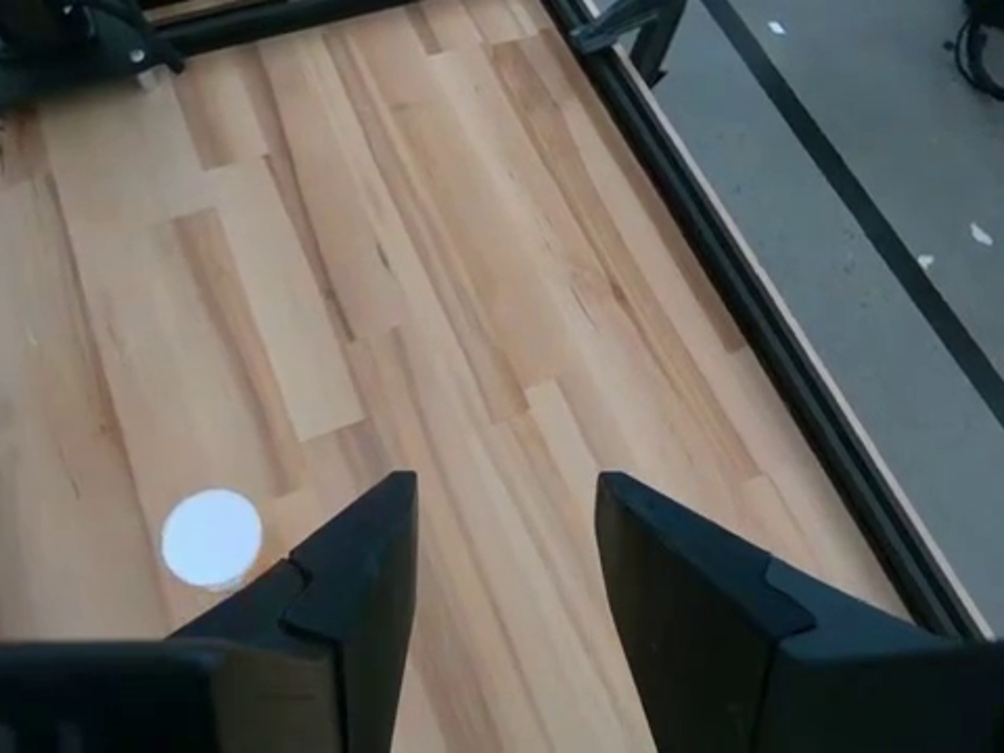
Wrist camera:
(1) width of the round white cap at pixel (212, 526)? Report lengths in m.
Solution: around 0.043 meters
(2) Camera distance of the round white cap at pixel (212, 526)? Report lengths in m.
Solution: around 0.309 meters
